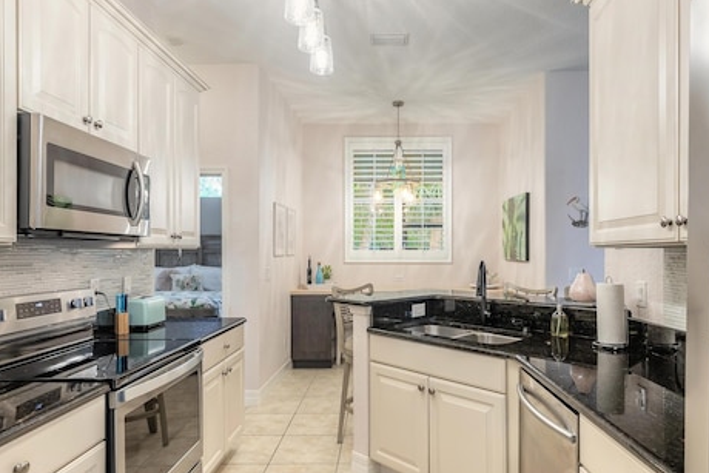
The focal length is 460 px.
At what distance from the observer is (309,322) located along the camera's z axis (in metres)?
5.15

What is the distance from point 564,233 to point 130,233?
3643mm

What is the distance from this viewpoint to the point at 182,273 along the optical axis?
417 cm

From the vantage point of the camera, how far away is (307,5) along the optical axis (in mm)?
2107

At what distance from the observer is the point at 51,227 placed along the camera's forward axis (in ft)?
5.94

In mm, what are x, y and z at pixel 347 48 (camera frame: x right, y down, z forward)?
(-46, -1524, 3820)

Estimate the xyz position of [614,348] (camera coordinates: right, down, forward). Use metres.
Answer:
(1.13, 0.49, 1.94)

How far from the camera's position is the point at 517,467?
6.23 ft

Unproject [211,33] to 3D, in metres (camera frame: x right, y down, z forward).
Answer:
(-1.06, -1.52, 3.59)

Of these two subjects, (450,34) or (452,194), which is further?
(452,194)

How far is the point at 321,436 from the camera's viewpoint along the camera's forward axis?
130 inches

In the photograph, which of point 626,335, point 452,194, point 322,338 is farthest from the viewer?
point 452,194

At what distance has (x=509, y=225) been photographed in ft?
17.5

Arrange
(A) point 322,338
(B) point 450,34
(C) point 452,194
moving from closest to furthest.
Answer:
1. (B) point 450,34
2. (A) point 322,338
3. (C) point 452,194

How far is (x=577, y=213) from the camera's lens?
14.0ft

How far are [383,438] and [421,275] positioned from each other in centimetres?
361

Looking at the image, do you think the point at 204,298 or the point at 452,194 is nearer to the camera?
the point at 204,298

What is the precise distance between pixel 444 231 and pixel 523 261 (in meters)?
1.43

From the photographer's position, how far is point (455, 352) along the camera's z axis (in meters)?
2.15

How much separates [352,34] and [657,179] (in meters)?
2.71

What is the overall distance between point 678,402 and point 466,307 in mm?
1514

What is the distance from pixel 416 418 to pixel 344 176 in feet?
13.8

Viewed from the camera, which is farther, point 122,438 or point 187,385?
point 187,385
